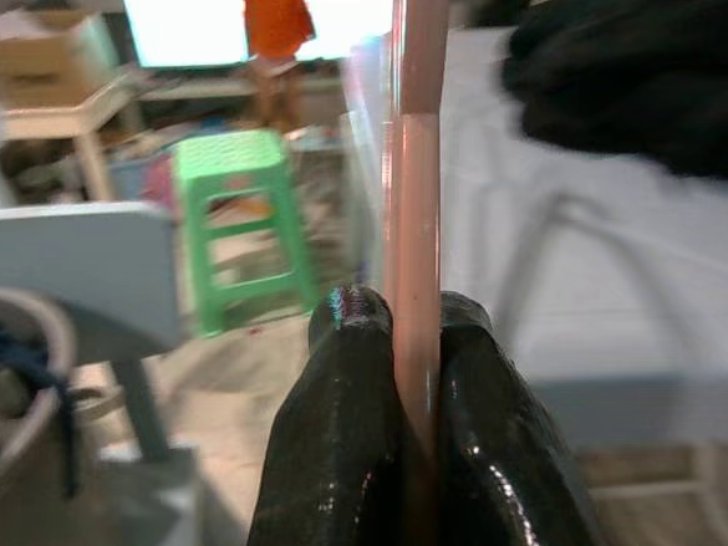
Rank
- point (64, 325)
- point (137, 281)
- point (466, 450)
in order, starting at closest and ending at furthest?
1. point (466, 450)
2. point (64, 325)
3. point (137, 281)

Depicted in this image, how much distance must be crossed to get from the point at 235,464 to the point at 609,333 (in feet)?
2.904

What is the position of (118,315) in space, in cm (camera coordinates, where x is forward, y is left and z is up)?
(56.8, 27.7, -4.8)

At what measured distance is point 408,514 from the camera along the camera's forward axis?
6.3cm

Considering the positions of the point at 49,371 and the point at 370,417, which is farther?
the point at 49,371

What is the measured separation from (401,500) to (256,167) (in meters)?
1.105

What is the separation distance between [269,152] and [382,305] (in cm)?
114.4

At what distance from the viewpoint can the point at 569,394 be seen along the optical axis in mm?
217

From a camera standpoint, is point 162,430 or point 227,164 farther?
point 227,164

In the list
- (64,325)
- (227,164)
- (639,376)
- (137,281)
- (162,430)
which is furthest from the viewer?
(227,164)

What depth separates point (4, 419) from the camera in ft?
1.218

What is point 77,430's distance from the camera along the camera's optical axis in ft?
1.345

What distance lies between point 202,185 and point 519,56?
77.0 centimetres

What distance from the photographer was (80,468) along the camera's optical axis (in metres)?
0.431

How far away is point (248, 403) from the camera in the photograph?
1083mm

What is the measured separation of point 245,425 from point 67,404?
0.672m

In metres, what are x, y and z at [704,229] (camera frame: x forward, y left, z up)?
(0.314, -0.213, 0.027)

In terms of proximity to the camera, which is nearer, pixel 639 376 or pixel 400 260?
pixel 400 260

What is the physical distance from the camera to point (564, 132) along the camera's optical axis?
0.396 meters

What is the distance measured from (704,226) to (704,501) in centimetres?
83.1

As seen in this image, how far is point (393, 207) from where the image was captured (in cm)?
8.9

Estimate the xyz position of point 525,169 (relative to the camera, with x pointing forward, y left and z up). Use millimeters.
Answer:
(386, -123, 79)

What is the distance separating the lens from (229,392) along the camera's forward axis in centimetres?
110.6
